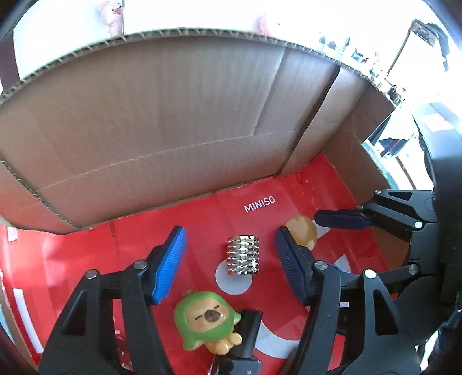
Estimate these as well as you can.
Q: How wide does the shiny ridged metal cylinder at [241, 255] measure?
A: About 0.024 metres.
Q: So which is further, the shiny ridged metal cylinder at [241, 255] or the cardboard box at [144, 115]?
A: The shiny ridged metal cylinder.
